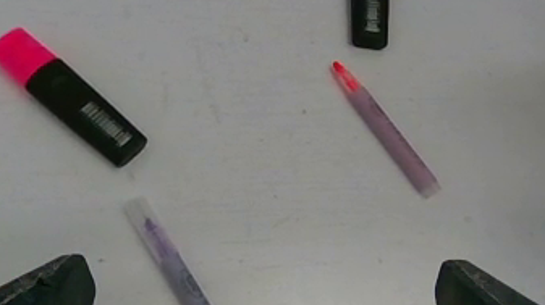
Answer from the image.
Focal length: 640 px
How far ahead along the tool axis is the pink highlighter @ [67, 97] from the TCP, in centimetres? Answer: 19.1 centimetres
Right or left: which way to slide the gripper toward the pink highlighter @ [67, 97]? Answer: left
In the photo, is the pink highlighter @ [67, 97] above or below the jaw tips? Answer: above
